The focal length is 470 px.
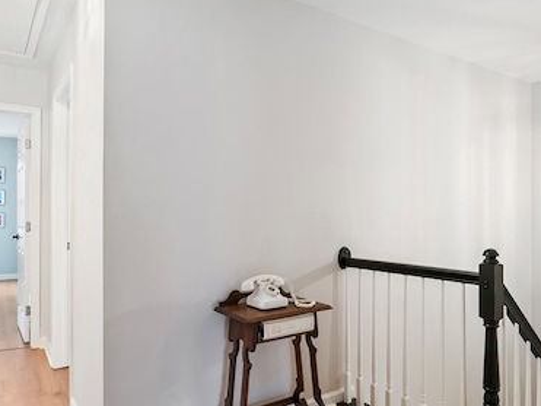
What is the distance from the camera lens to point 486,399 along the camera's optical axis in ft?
6.75

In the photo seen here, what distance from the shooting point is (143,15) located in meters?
2.24

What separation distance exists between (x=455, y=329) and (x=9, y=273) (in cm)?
723

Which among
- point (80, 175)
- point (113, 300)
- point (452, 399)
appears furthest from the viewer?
point (452, 399)

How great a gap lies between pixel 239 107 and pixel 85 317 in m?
1.33

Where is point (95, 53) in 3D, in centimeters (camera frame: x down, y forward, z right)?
(-70, 229, -82)

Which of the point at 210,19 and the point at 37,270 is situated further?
the point at 37,270

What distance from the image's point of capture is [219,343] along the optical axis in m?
2.36

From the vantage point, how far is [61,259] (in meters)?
3.44

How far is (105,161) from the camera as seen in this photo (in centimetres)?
211

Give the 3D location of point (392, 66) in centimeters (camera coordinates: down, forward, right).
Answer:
(-92, 320, 84)

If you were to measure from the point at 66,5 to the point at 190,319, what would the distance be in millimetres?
1935

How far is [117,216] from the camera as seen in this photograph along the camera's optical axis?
6.95 ft

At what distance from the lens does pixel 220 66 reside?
2.44 metres

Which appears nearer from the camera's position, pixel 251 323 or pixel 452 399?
pixel 251 323

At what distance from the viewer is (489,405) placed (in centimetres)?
204

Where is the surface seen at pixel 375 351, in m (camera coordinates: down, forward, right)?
(0.90, 2.77, 0.64)

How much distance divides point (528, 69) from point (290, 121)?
248cm

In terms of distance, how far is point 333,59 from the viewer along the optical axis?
2900 millimetres

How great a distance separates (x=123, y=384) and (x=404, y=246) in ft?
6.63

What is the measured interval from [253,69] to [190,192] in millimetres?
766

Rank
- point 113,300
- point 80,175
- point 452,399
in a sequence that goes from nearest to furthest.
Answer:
point 113,300 < point 80,175 < point 452,399

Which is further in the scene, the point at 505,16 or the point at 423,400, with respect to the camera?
the point at 505,16
